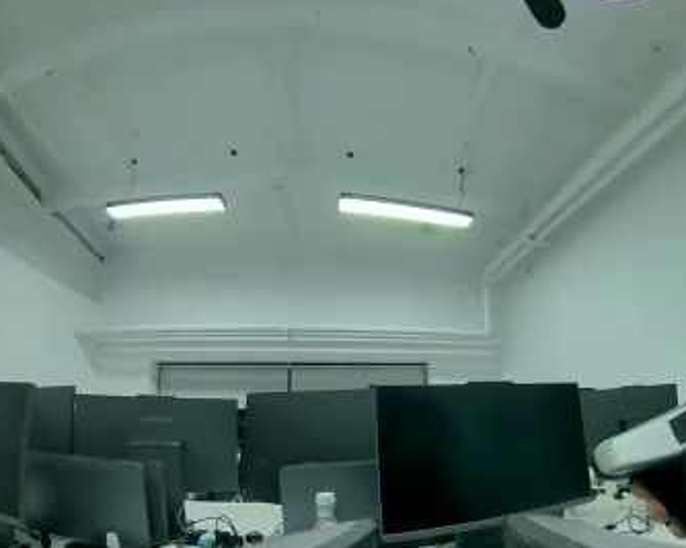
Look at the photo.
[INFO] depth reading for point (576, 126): 2.17 m.
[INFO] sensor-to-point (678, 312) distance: 1.30 m.
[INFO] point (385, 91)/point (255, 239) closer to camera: Point (385, 91).
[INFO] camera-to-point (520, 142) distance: 2.50 m.
